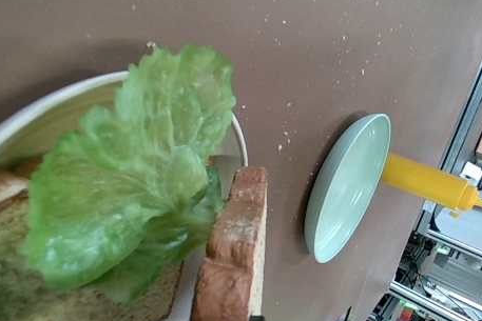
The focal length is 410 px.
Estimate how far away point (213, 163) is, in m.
0.252
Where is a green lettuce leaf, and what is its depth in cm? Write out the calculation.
Location: (127, 172)
Edge pixels: (43, 274), (230, 86)
Span in the image = sqrt((230 - 43)^2 + (274 - 86)^2) = 265 px
True span: about 10.0 cm
Depth = focal length * true span / span in the image = 410 * 10.0 / 265 = 15.5 cm
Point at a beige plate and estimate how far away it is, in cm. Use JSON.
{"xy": [26, 135], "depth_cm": 16.1}
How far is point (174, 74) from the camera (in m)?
0.155
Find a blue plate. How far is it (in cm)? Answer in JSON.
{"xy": [349, 174], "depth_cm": 53.7}
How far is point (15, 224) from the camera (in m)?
0.151
